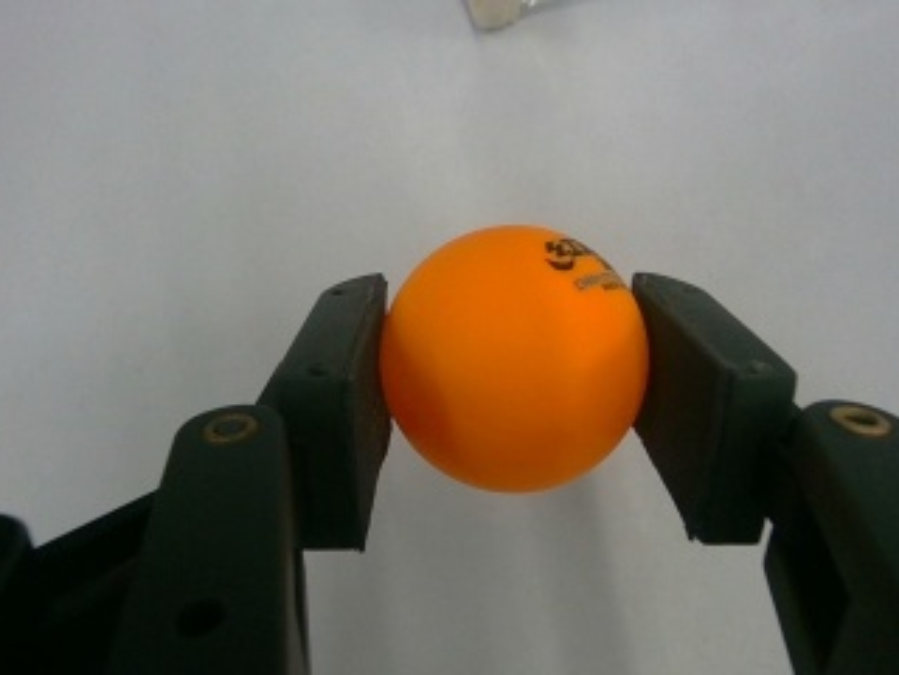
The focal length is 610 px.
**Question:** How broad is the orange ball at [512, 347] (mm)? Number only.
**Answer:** 43

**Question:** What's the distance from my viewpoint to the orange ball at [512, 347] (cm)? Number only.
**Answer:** 9.0

